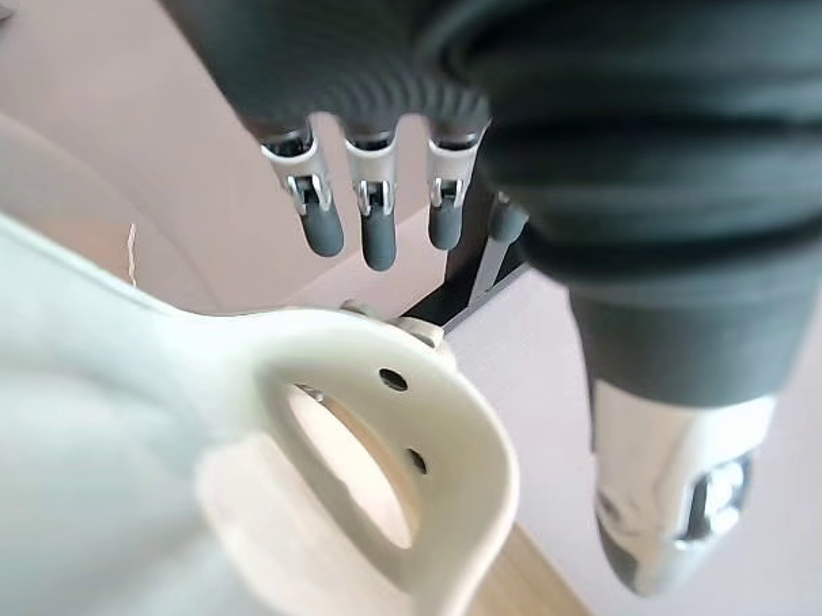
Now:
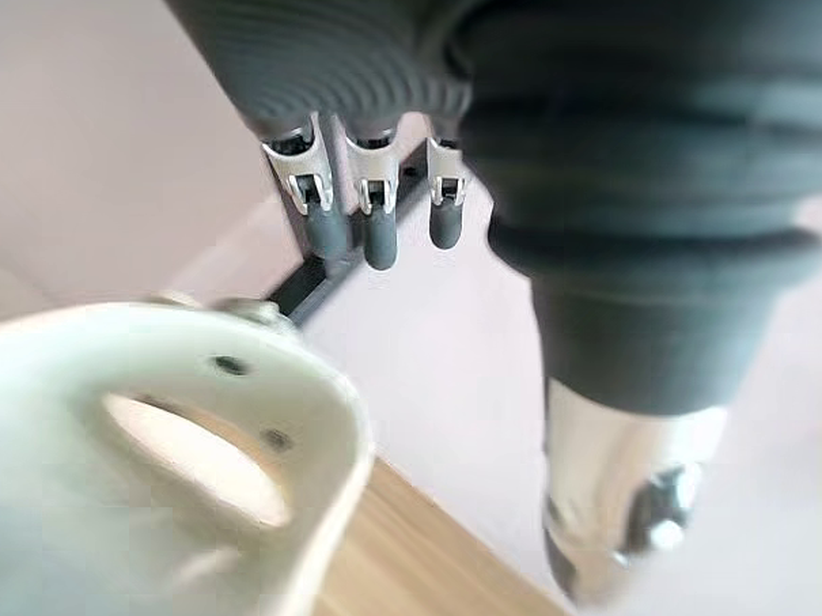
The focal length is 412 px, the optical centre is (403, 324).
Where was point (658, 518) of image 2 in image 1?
on the gripper
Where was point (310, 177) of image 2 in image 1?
on the gripper
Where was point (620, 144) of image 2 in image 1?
on the gripper
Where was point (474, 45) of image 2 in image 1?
on the gripper
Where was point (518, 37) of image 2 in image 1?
on the gripper
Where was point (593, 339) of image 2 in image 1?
on the gripper
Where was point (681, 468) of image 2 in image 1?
on the gripper
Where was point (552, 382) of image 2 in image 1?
on the gripper
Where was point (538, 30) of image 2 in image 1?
on the gripper
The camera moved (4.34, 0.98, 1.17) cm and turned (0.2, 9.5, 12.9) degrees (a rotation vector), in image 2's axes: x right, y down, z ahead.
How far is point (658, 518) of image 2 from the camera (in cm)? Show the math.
Match in image 1: it moves with the camera, so can't triangulate
Depth ≈ 7.3 cm
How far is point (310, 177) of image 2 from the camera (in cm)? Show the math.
Match in image 1: it moves with the camera, so can't triangulate
Depth ≈ 12.4 cm
